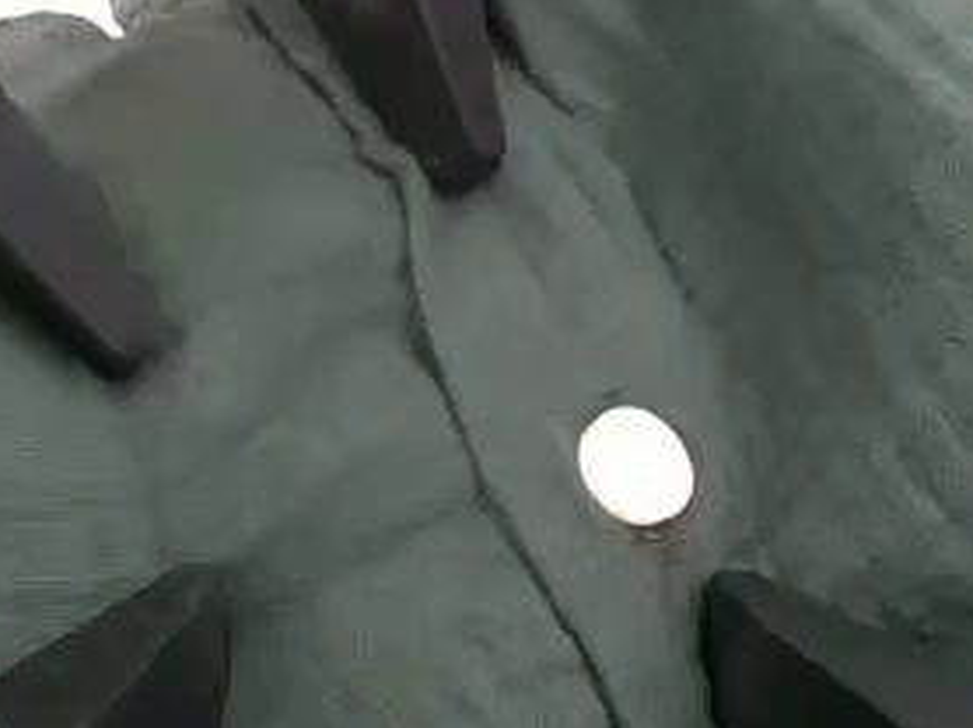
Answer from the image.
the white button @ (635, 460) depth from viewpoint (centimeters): 12
